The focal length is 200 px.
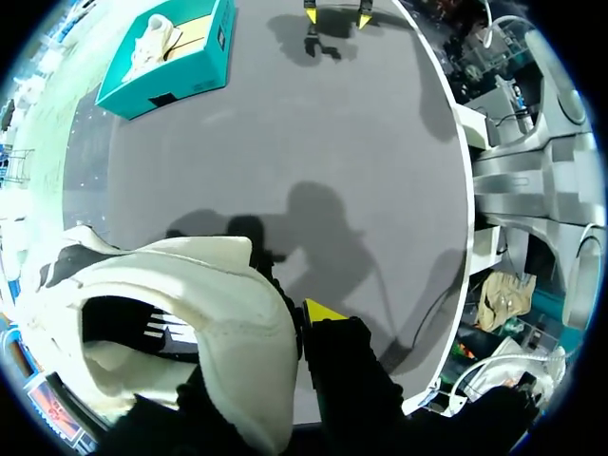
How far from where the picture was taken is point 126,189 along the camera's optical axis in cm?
35.7

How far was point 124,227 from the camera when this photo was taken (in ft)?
1.200

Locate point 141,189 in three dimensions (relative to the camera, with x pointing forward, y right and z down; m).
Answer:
(0.360, -0.366, -0.089)

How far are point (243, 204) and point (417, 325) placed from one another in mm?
535

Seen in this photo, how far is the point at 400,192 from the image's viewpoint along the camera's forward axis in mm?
392

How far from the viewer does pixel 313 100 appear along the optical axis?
0.363 m

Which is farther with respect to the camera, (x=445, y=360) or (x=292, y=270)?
(x=445, y=360)

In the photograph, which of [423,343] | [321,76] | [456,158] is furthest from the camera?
[423,343]

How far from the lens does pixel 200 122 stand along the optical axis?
0.355 m

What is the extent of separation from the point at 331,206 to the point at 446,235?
318mm

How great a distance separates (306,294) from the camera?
40.3 centimetres

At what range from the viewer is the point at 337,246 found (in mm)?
396

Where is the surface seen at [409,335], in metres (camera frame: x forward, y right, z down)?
(0.432, 0.310, 0.299)

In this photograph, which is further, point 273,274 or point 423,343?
point 423,343

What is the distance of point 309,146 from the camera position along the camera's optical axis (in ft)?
1.226

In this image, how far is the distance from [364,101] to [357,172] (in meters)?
0.174

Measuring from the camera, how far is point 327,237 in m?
0.393

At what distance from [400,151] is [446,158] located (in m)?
0.158

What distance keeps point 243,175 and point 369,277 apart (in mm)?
335

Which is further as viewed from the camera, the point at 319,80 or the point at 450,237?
the point at 450,237

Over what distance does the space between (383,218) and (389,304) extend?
8.08 inches

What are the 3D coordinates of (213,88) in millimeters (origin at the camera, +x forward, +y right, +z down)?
(342, -188, -310)

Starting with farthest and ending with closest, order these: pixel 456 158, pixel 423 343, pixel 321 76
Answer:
pixel 423 343 → pixel 456 158 → pixel 321 76
